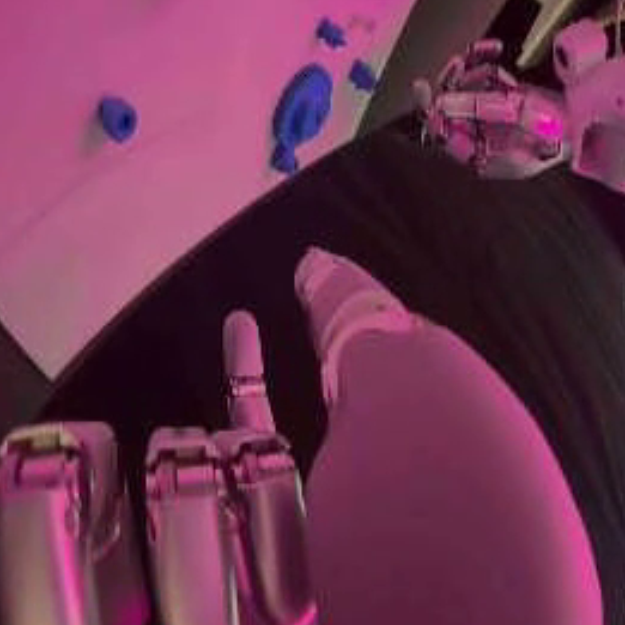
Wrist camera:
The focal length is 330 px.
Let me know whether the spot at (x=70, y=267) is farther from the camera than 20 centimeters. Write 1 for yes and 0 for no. 0
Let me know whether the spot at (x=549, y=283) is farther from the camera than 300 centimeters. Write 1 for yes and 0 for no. 0
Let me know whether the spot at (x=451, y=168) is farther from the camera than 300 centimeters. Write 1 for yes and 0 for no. 0
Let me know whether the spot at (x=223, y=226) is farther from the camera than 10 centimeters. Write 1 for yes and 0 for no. 1
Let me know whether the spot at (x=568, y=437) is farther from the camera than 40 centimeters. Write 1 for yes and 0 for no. 1
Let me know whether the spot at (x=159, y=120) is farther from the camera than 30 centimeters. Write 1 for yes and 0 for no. 0
